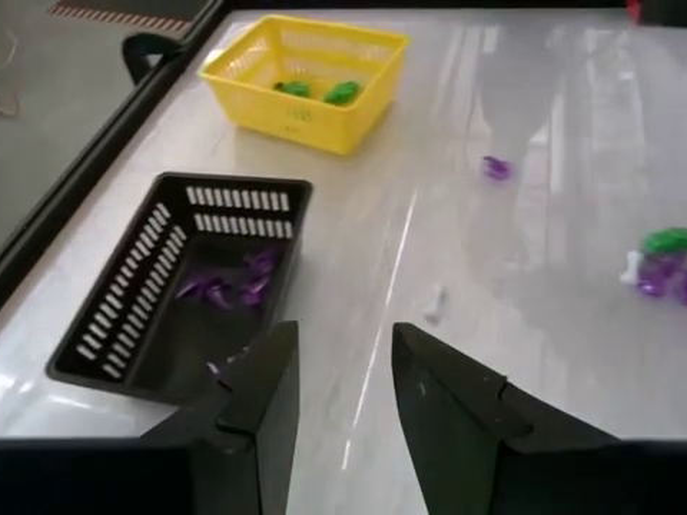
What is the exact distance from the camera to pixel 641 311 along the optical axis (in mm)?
284

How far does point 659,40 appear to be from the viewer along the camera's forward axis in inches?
17.79

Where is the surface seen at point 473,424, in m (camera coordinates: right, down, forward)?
(0.018, 0.024, 0.067)

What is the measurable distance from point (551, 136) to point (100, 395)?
381 mm

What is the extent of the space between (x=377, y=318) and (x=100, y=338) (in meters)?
0.17

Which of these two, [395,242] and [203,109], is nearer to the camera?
[395,242]

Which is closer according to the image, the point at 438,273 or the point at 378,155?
the point at 438,273

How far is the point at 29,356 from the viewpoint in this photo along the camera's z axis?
0.29 metres

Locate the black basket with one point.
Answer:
[179,279]

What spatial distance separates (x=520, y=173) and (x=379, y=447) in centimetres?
23.1

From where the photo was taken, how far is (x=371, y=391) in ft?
0.87

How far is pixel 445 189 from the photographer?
35.9 centimetres

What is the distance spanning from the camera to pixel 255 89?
0.37 m

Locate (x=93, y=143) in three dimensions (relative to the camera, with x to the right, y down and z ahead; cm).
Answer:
(-23.2, -10.6, 41.1)

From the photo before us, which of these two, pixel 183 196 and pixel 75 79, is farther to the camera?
pixel 75 79

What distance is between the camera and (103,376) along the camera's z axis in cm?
25.8

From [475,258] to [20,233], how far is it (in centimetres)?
34.8

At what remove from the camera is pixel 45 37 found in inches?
99.63
